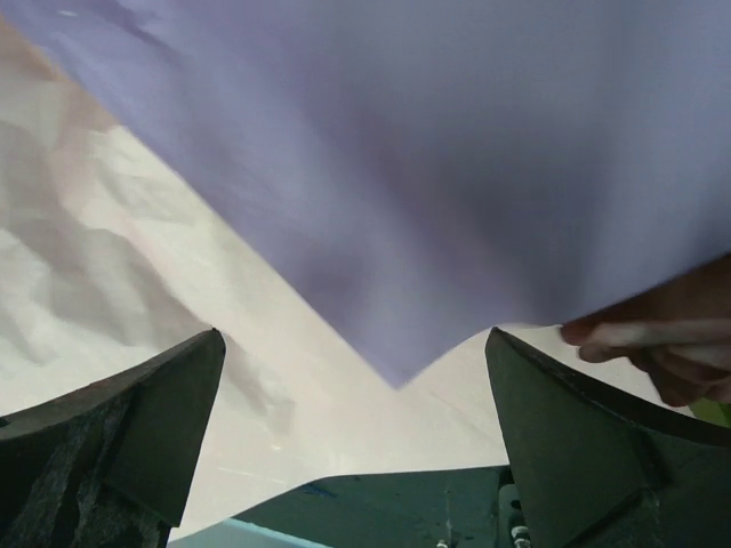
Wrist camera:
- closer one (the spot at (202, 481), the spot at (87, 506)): The spot at (87, 506).
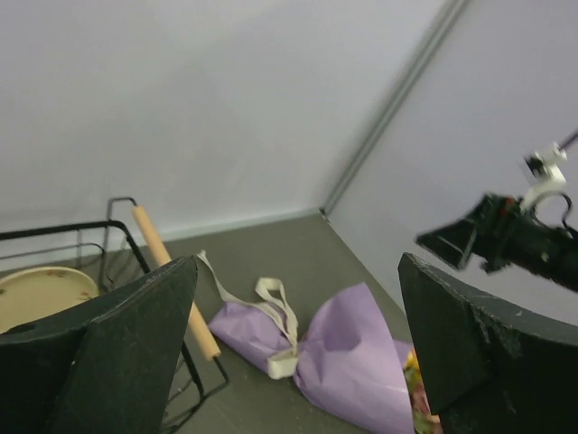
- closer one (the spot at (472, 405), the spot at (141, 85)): The spot at (472, 405).
